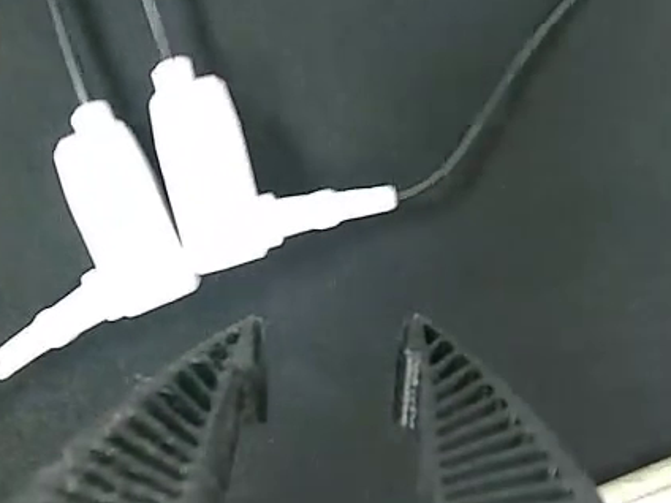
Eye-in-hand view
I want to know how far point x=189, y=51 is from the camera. 20.7 cm
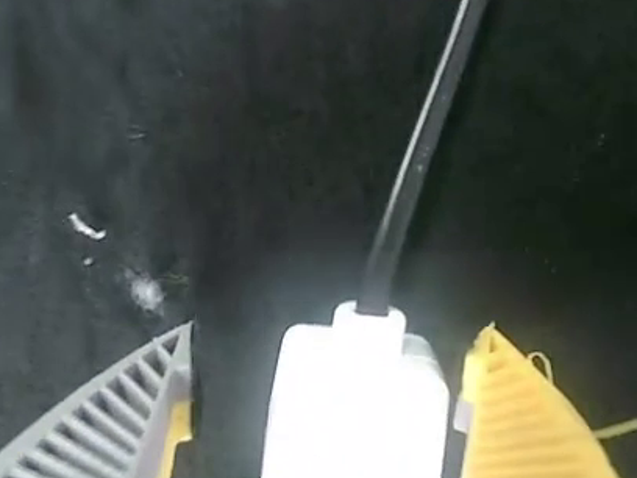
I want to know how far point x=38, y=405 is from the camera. 12.9 cm
